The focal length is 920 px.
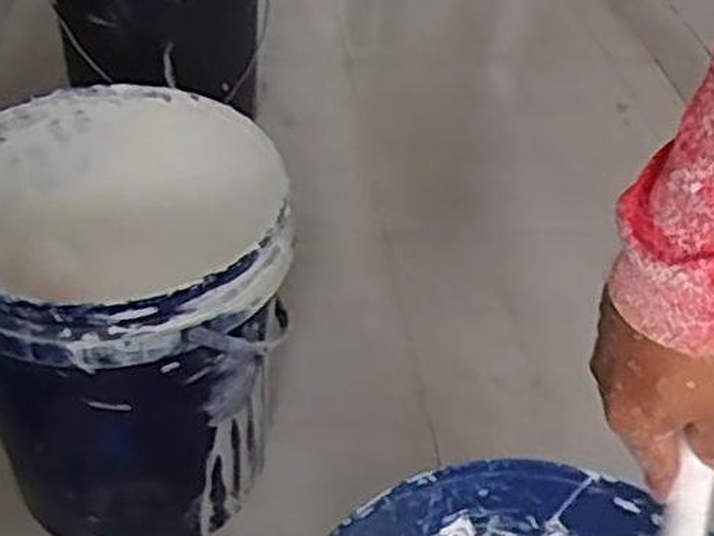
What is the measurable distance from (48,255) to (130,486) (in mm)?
257

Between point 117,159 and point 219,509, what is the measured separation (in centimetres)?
37.0

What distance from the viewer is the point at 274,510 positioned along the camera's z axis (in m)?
0.957

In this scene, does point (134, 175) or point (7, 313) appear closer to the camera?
point (7, 313)

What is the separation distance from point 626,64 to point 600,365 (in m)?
1.694

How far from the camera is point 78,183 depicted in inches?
35.49

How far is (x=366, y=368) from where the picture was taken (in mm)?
1116

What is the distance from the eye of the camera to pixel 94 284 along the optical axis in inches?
38.02

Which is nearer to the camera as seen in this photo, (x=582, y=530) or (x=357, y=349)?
(x=582, y=530)

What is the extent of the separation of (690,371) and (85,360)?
1.491ft

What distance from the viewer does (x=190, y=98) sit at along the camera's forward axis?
86.1 cm

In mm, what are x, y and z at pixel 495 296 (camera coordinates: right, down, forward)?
(189, 38, 1248)

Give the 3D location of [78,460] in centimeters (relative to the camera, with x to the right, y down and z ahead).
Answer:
(-23.8, 16.4, 77.5)

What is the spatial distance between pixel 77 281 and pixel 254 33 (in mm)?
483

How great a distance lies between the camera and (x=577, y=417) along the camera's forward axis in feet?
3.559

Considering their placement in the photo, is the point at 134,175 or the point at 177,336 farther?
the point at 134,175

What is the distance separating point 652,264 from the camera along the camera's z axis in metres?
0.357

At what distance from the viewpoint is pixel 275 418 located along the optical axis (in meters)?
1.033

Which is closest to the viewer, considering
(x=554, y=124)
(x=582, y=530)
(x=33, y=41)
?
(x=582, y=530)

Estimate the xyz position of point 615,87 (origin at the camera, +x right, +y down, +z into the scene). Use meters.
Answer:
(0.549, -0.384, 1.956)

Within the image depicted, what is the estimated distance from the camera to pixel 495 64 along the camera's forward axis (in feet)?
6.624

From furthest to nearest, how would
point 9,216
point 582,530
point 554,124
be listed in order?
point 554,124 → point 9,216 → point 582,530

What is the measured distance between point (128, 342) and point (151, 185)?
1.017 ft
